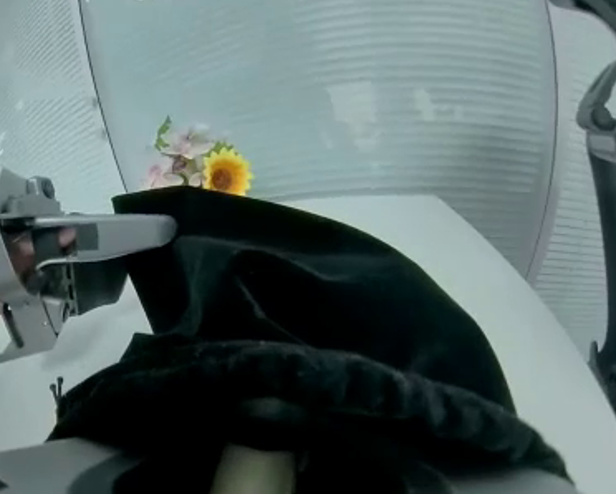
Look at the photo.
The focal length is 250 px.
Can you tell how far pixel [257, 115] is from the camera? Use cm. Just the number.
53.2
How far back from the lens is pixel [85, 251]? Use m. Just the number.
0.134
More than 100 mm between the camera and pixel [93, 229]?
Yes
